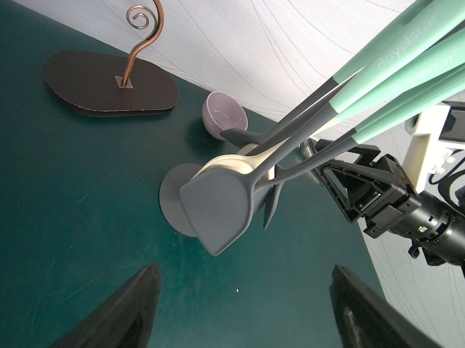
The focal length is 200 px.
The camera sees the mint-green handle at (443, 15) at a depth of 95 mm.
Seen from the wrist camera, the mint-green handle at (443, 15) sits off the gripper axis vertically, at 107 mm up.
Relative to the jaws, the side-to-side position of the mint-green handle at (443, 15) is 96 mm to the right.
The lateral move that lines the hand up with the lilac bowl at (224, 115) is 52 mm to the left.
Along where the gripper points, the separation between its tips and the lilac bowl at (224, 115) is 433 mm.
